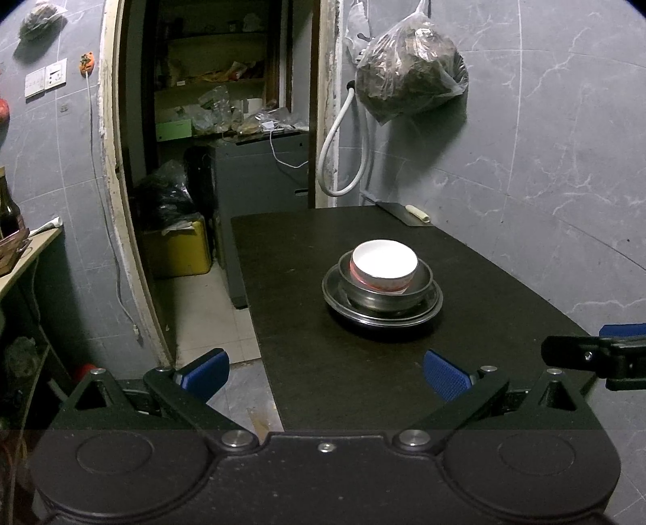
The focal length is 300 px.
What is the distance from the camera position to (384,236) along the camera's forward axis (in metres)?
0.68

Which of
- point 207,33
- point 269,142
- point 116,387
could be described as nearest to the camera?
point 116,387

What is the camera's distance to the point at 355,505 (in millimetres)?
39

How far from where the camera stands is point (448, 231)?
2.151 feet

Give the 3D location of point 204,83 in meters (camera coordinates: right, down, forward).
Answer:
(-0.827, -1.273, 1.603)

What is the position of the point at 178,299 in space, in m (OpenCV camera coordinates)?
(-0.881, 0.155, 1.625)

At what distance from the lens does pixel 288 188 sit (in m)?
1.34

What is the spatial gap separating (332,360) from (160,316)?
3.476 feet

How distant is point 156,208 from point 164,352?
897mm

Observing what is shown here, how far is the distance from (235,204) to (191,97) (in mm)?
1081

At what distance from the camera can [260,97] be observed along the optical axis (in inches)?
72.93

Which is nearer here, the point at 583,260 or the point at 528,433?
the point at 528,433

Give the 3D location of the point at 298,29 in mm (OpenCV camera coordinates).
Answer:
(-168, -1440, 1343)

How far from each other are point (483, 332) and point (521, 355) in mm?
73

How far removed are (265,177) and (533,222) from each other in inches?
43.65

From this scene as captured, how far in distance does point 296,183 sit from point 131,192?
73.9 centimetres

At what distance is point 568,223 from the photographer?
36.0 cm

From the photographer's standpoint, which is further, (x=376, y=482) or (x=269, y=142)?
(x=269, y=142)

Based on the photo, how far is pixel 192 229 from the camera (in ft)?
5.47

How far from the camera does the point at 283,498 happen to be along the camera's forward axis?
0.04m

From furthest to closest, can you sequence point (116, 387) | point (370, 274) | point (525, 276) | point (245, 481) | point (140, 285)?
point (140, 285) > point (525, 276) > point (370, 274) > point (116, 387) > point (245, 481)

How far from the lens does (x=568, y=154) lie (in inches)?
12.96

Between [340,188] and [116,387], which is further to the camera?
[340,188]
